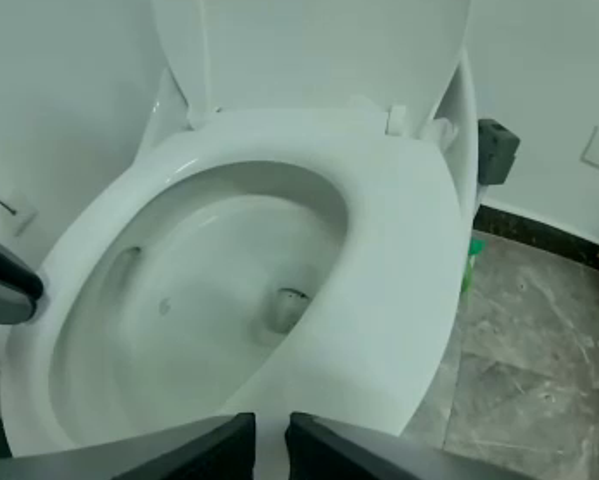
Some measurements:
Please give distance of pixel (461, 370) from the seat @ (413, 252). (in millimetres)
479 mm
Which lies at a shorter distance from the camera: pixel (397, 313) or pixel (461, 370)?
pixel (397, 313)
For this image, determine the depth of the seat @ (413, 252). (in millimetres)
183 mm
